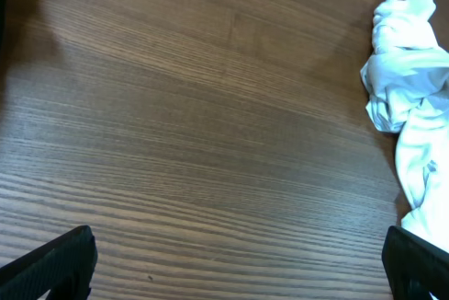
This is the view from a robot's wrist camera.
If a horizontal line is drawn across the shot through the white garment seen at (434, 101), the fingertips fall below it.
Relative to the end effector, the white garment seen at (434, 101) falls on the right.
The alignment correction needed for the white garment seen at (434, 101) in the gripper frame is 25.1 cm to the right and 5.8 cm down.
